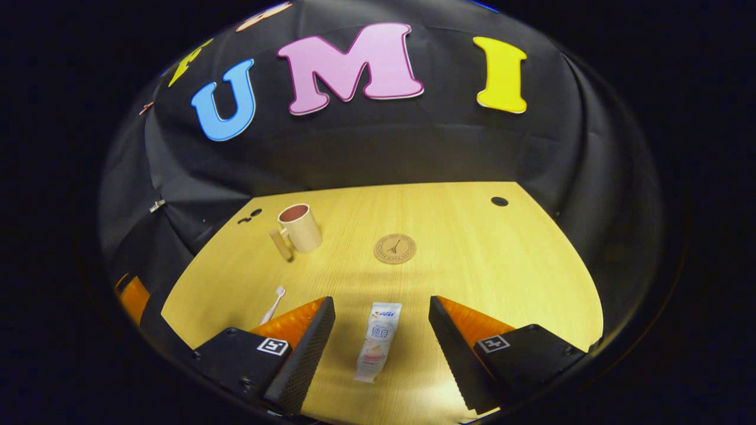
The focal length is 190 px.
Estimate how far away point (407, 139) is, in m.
0.49
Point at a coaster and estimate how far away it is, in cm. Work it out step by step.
Pixel: (394, 248)
Edges: (374, 249), (415, 249)
Span in the image = 415 - 374 = 41 px
True span ~ 8.7 cm
Depth = focal length * true span / span in the image = 190 * 8.7 / 41 = 40.3 cm
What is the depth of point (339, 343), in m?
0.22
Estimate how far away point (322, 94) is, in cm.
38.1
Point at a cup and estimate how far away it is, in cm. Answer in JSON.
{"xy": [300, 228], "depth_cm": 37.9}
